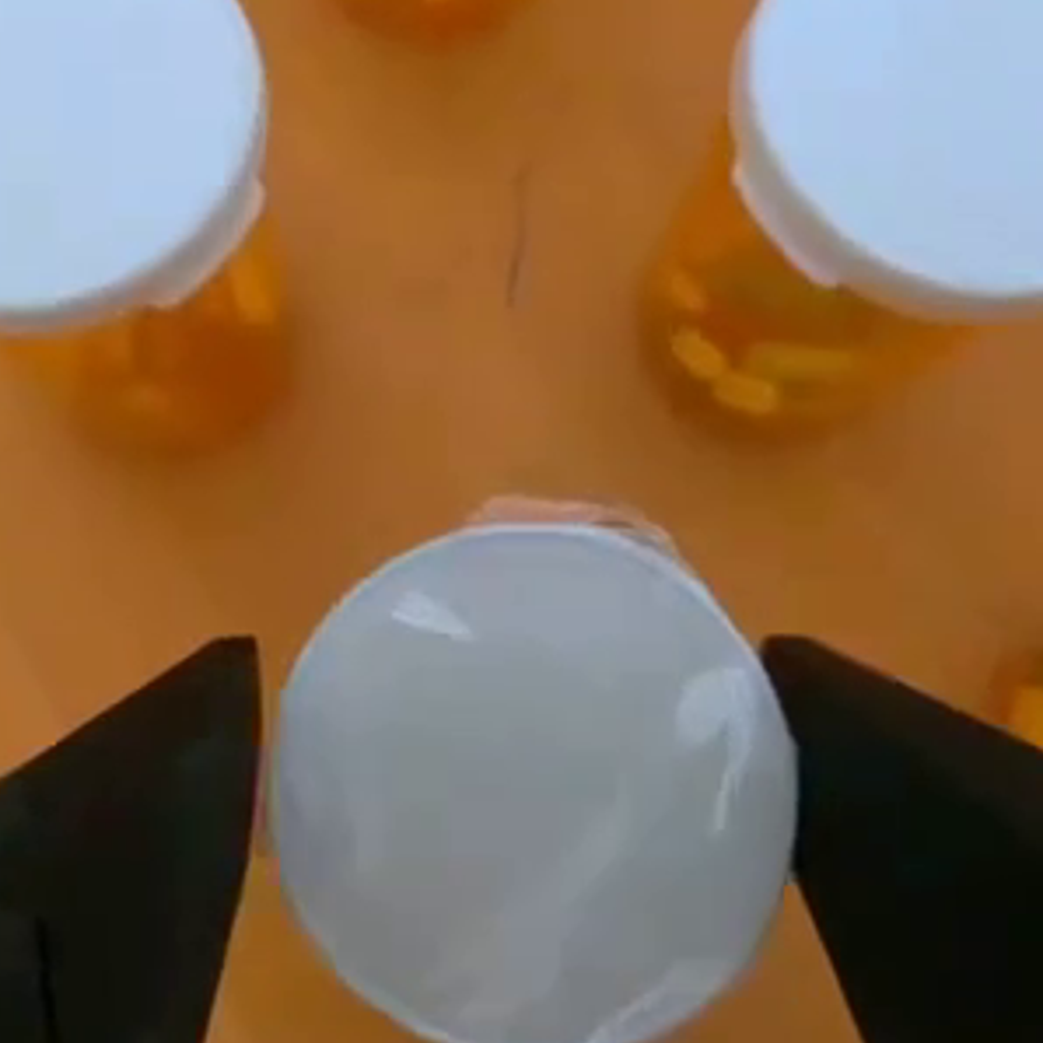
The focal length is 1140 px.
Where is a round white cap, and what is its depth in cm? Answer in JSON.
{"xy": [537, 754], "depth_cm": 9.2}
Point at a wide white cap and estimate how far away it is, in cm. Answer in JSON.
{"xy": [36, 82], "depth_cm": 11.0}
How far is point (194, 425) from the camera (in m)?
0.164
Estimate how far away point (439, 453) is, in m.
0.171
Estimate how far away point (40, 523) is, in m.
0.169
